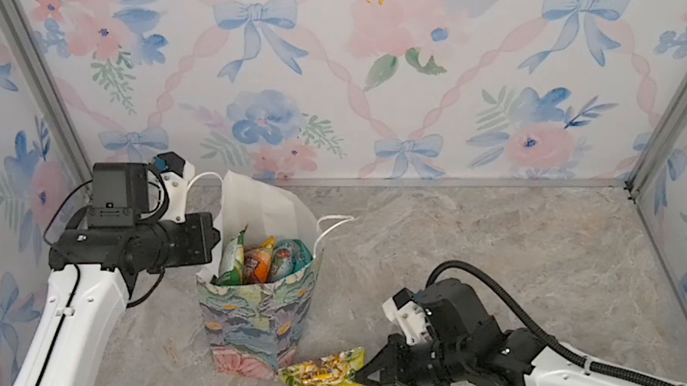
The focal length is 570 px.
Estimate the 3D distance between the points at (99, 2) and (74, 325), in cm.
68.1
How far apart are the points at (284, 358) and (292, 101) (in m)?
0.505
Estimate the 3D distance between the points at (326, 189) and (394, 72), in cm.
28.4
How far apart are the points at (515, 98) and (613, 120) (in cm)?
21.1
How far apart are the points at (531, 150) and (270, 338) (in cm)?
71.1
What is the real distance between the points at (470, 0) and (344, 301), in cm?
56.1
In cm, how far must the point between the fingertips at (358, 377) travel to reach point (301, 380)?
8.1
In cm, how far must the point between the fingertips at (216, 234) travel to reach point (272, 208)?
10.1
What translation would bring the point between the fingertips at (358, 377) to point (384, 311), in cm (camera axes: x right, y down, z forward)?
3.8, -9.5, -0.6
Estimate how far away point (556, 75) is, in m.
1.063
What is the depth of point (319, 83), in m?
1.080
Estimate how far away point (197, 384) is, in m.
0.943
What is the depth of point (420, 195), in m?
1.217
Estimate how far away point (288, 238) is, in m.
0.945
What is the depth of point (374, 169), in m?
1.249
